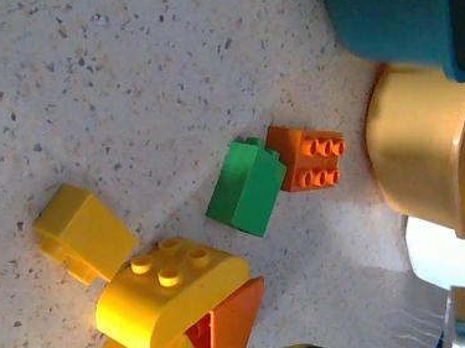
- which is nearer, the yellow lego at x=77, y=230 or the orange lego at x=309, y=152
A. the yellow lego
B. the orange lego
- A. the yellow lego
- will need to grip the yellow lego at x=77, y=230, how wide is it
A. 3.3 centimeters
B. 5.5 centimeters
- A. 3.3 centimeters
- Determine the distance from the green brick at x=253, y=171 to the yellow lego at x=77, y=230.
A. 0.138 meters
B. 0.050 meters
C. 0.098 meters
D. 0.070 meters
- C. 0.098 meters
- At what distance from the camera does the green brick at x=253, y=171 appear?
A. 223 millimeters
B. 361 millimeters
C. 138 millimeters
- A. 223 millimeters
